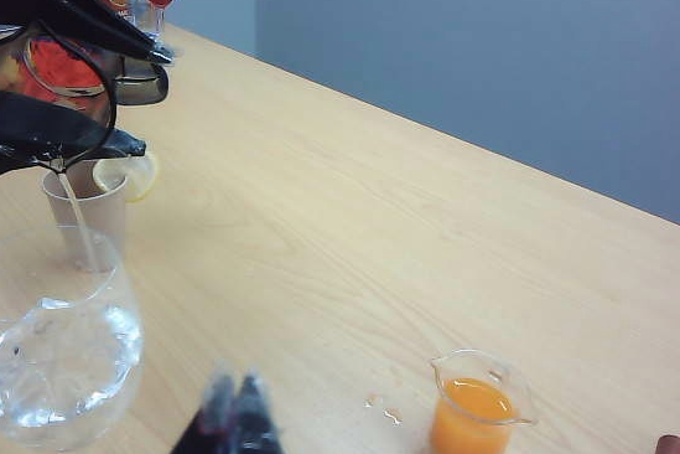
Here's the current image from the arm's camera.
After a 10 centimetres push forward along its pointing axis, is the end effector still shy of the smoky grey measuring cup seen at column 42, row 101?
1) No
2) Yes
2

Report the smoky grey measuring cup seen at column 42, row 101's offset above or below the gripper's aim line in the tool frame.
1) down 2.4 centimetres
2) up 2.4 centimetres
1

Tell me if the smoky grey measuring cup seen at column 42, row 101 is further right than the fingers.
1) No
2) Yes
1

